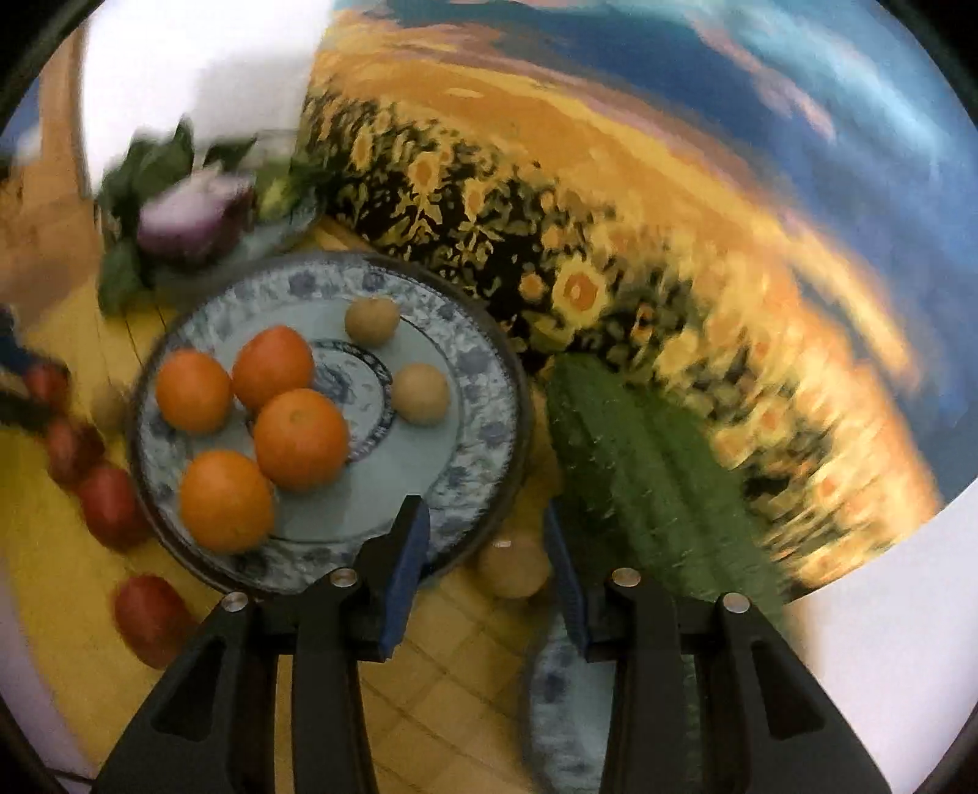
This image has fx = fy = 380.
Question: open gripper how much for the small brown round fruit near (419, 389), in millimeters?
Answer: 23 millimeters

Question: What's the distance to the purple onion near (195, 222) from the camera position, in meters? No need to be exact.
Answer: 0.13 meters

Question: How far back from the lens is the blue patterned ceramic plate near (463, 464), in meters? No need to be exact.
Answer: 0.15 meters

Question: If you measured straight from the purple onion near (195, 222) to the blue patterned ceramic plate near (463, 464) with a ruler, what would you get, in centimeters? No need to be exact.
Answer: 18 centimeters

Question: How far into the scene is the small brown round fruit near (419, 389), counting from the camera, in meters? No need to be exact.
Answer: 0.14 meters

